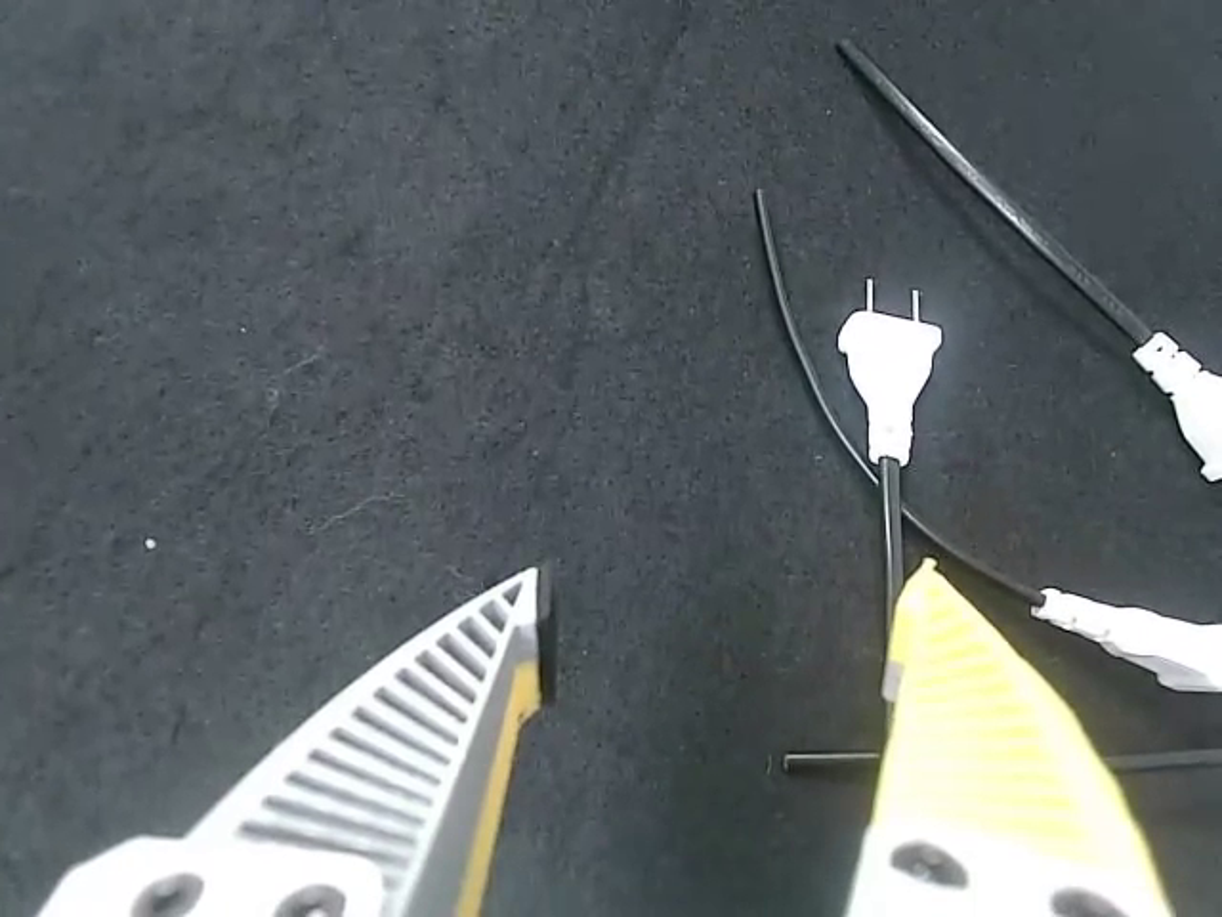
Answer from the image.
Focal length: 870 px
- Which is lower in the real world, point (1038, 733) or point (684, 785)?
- point (684, 785)
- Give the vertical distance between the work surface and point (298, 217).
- 0.0 cm
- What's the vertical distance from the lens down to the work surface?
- 19.6 cm
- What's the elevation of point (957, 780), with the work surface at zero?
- 10.7 cm
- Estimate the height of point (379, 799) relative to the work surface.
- 10.3 cm
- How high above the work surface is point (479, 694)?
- 9.2 cm
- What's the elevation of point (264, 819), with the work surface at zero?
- 10.4 cm
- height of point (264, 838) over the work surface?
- 10.6 cm
